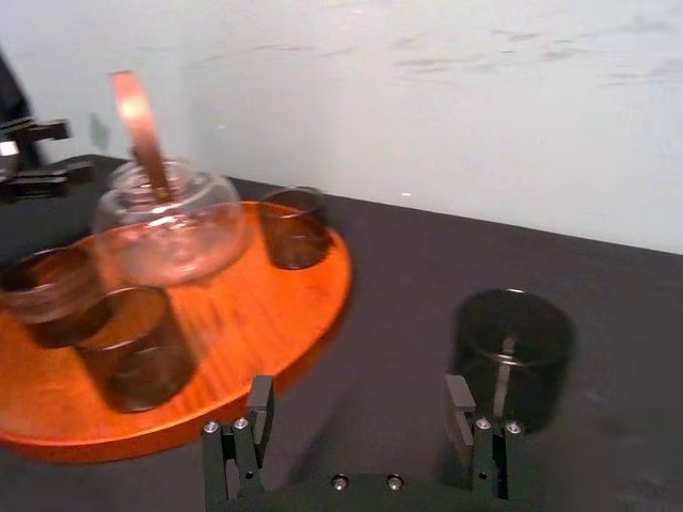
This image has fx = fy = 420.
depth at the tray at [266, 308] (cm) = 35.6
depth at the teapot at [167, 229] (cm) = 36.4
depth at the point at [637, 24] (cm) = 32.1
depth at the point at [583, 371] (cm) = 27.3
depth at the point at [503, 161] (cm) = 42.7
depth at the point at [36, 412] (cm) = 28.4
